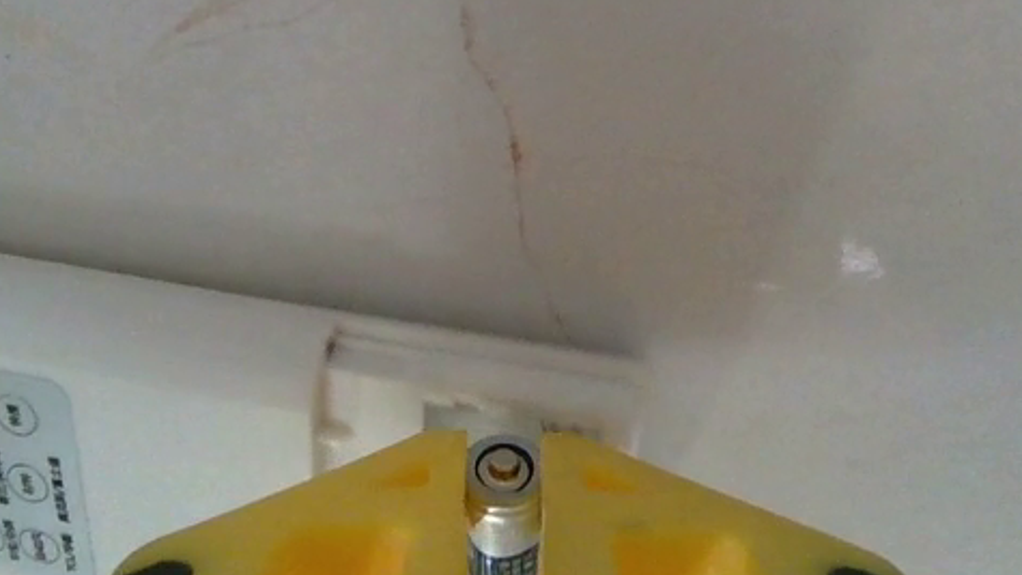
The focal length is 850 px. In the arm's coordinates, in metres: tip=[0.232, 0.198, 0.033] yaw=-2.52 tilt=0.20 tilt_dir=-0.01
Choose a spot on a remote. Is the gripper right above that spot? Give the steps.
Remote: at (136, 377)
Spot straight below the gripper: (519, 432)
Gap right in the image ≈ -0.045 m
Gap up in the image ≈ 0.005 m
Image right, in the arm's axes = (cos(yaw), sin(yaw)) = (cos(-2.52), sin(-2.52)) = (-0.813, -0.582)
Image up, in the arm's axes = (-sin(yaw), cos(yaw)) = (0.582, -0.813)
Move = gap right × image right + gap up × image up = -0.045 × (-0.813, -0.582) + 0.005 × (0.582, -0.813) = (0.039, 0.022) m
Target = tip + move = (0.232, 0.198) + (0.039, 0.022) = (0.271, 0.220) m
Distance to move = √(0.039² + 0.022²) = 0.045 m
Lined up (within 0.02 m)? 0.045 ≥ 0.02, so no
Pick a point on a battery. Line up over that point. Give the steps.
Battery: at (502, 571)
Spot straight below the gripper: (519, 432)
Gap right in the image ≈ 0.001 m
Gap up in the image ≈ -0.007 m
Image right, in the arm's axes = (cos(yaw), sin(yaw)) = (cos(-2.52), sin(-2.52)) = (-0.813, -0.582)
Image up, in the arm's axes = (-sin(yaw), cos(yaw)) = (0.582, -0.813)
Move = gap right × image right + gap up × image up = 0.001 × (-0.813, -0.582) + (-0.007) × (0.582, -0.813) = (-0.005, 0.005) m
Target = tip + move = (0.232, 0.198) + (-0.005, 0.005) = (0.227, 0.203) m
Distance to move = √((-0.005)² + 0.005²) = 0.007 m
Already lined up (within 0.02 m)? 0.007 < 0.02, so yes
